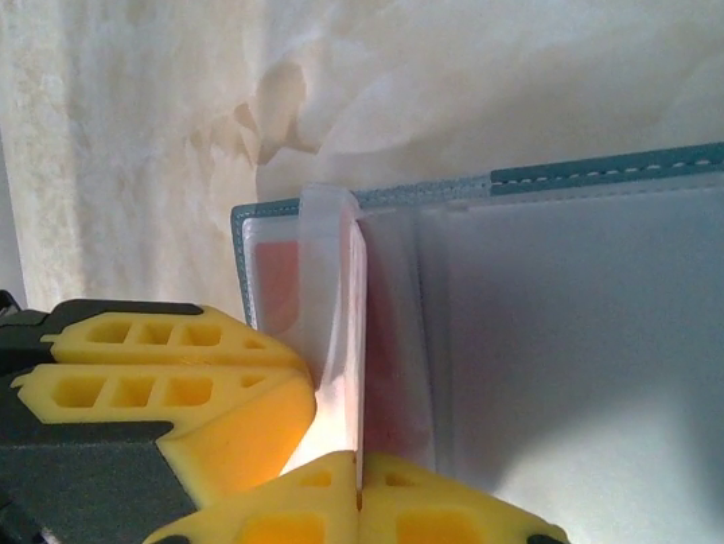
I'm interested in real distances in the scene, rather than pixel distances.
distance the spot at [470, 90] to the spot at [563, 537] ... 8 cm
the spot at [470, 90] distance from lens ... 10 cm
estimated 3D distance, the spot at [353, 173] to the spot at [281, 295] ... 5 cm
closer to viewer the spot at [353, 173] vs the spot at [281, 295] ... The spot at [353, 173]
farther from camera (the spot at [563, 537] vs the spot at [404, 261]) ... The spot at [404, 261]
